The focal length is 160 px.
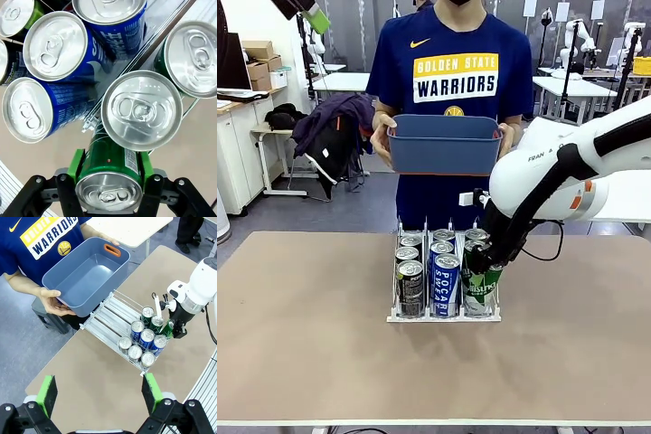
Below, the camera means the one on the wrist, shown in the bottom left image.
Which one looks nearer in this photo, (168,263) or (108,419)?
(108,419)

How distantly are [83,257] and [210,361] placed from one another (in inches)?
32.89

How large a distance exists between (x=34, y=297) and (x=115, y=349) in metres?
1.746

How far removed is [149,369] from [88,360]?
0.277 m

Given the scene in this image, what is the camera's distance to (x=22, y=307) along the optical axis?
2.014m

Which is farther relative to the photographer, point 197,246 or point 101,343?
point 197,246

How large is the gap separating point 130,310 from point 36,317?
4.972 ft

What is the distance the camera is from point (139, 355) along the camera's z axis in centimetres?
58.8

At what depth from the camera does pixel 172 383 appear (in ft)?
2.117

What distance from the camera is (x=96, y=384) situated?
68.4 centimetres

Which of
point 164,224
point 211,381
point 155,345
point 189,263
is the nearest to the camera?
point 155,345

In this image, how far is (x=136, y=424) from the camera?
59.8cm

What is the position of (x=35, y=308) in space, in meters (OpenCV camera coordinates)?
(-0.707, -0.161, 1.457)

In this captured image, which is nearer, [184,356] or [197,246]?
[184,356]

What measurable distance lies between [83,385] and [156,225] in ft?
3.924

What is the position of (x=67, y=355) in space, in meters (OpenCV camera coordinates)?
(-0.197, 0.142, 0.752)

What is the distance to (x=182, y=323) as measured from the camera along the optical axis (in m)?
0.522

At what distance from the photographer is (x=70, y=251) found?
0.637 m

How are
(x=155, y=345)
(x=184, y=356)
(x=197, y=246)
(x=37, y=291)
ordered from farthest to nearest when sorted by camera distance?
(x=197, y=246), (x=184, y=356), (x=155, y=345), (x=37, y=291)

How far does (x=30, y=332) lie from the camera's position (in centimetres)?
183.7

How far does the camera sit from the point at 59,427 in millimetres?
620

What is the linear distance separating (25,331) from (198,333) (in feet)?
6.141

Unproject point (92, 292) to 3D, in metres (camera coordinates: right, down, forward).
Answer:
(-0.058, -0.122, 0.587)
